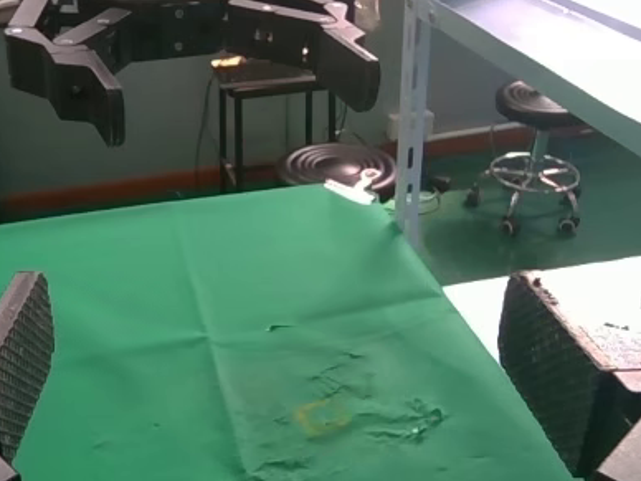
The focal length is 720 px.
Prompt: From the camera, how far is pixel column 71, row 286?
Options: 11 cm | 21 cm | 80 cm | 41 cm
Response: 80 cm

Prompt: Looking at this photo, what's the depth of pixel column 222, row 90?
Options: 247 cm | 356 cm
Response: 247 cm

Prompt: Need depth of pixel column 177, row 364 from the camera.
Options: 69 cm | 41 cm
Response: 69 cm

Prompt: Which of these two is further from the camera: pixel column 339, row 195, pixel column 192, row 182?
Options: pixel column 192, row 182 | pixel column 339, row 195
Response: pixel column 192, row 182

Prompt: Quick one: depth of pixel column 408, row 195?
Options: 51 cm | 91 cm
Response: 91 cm

